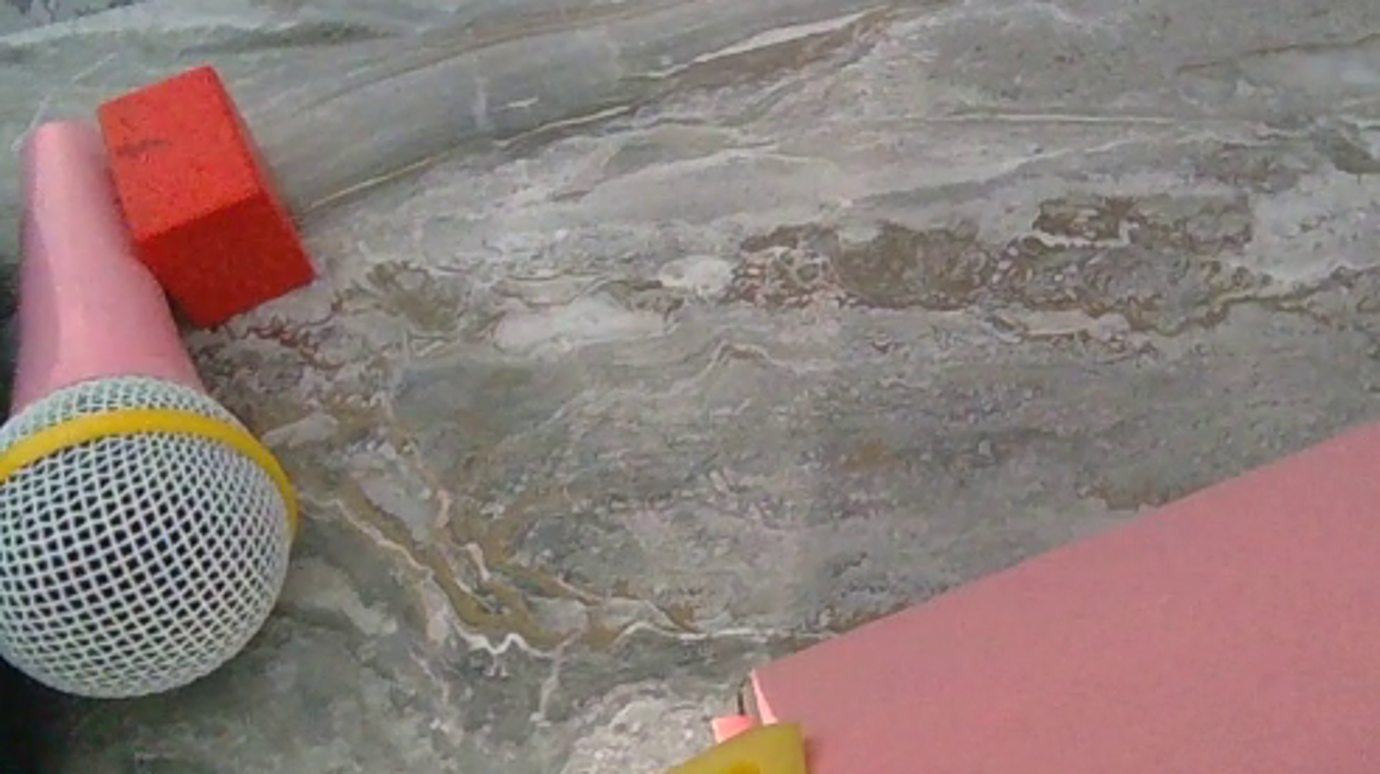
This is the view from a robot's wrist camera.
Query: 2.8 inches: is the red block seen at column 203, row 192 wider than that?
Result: No.
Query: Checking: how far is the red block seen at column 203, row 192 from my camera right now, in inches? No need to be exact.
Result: 10 inches.
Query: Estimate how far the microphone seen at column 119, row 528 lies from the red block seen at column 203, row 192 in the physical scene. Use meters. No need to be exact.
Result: 0.11 meters.
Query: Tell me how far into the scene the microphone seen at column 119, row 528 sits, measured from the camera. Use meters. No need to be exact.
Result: 0.17 meters.
